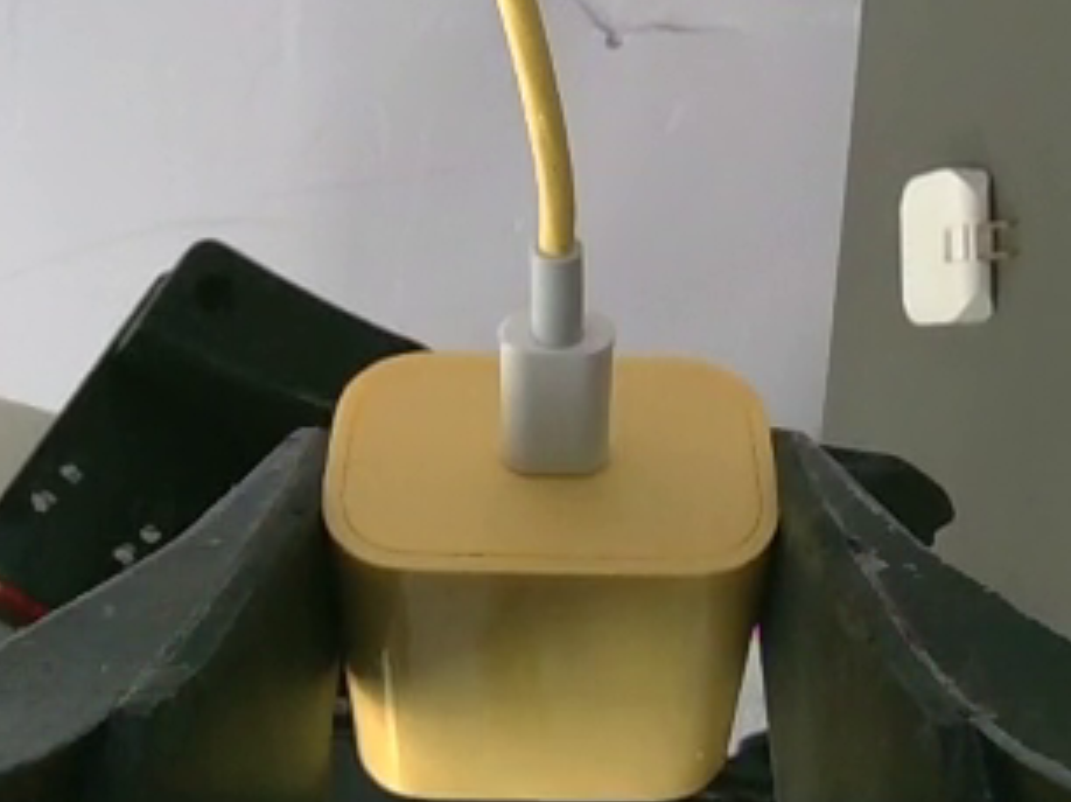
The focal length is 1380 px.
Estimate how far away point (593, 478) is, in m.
0.127
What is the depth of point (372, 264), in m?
0.757
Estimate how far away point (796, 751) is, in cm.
12.2
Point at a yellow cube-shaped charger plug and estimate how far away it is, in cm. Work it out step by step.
Location: (544, 625)
Endpoints: (344, 577), (761, 577)
Span in pixels = 761 − 344 = 417 px
Physical span ≈ 3.7 cm
Distance from the camera = focal length × physical span / span in pixels = 1380 × 3.7 / 417 = 12.2 cm
